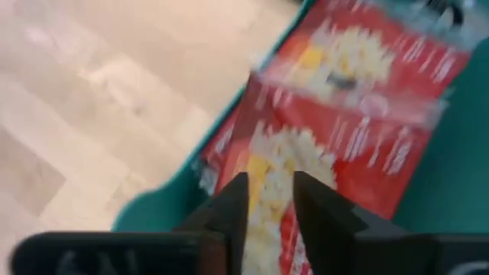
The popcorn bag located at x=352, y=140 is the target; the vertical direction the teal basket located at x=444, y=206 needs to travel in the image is up.
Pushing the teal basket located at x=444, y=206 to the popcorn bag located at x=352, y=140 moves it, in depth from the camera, closer
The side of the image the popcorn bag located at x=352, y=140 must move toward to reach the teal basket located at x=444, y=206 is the right.
